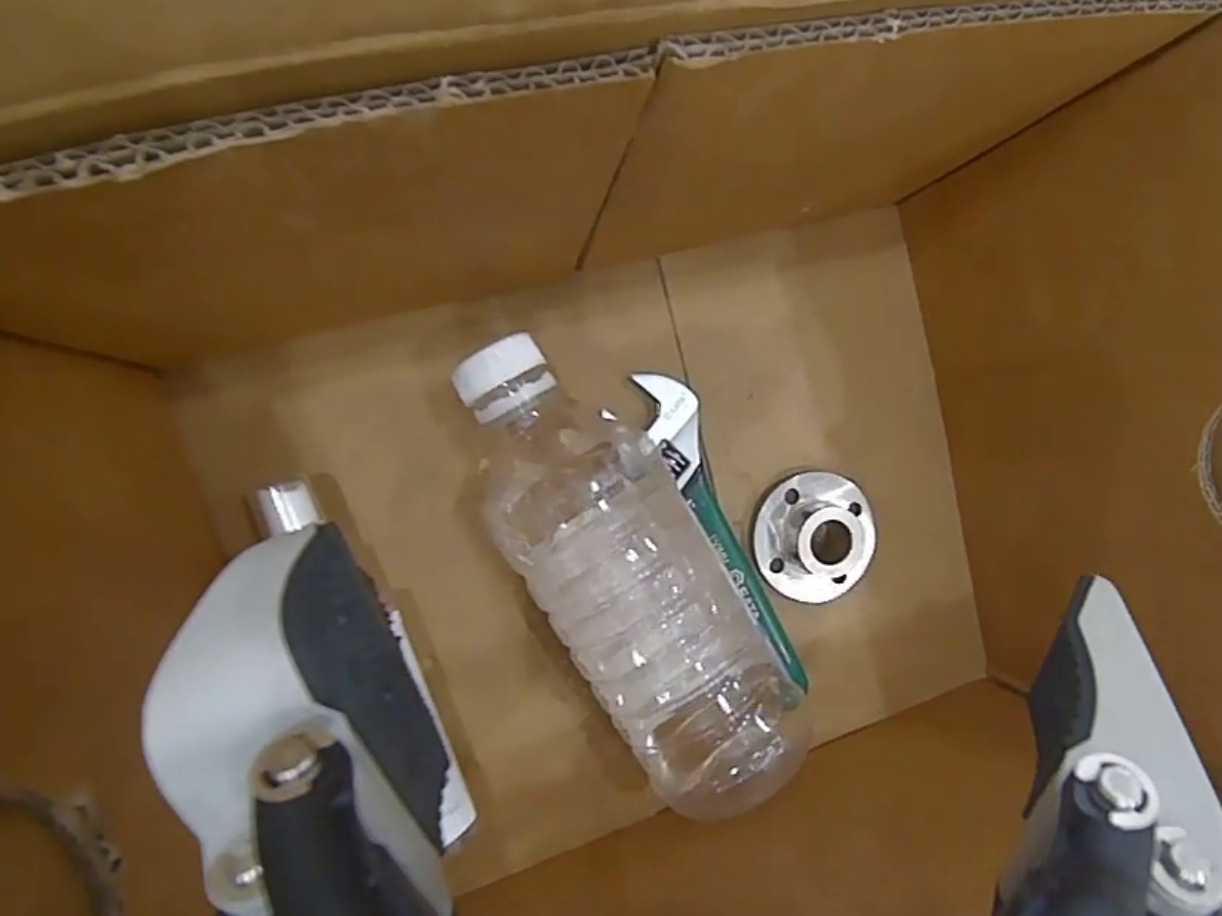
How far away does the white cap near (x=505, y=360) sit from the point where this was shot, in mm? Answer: 230 mm.
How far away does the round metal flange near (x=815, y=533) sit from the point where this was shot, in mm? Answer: 290 mm.
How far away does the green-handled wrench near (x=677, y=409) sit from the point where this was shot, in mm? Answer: 269 mm.
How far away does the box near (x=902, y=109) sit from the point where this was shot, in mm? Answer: 180 mm.
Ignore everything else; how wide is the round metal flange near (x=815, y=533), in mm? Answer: 50 mm.
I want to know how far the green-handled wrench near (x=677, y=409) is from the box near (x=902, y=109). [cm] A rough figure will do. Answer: 12 cm.
